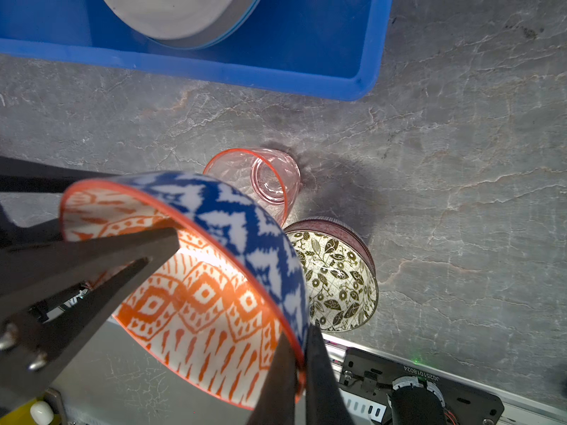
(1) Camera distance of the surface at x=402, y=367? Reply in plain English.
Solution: The surface at x=402, y=367 sits about 32.0cm away.
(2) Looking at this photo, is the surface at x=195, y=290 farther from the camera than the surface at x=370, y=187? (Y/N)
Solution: N.
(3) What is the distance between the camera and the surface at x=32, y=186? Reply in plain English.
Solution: 11.6cm from the camera.
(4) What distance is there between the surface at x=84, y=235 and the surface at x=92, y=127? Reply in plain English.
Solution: My estimate is 32.9cm.
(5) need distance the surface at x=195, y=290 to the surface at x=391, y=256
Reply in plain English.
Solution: Around 22.3cm, point to point.
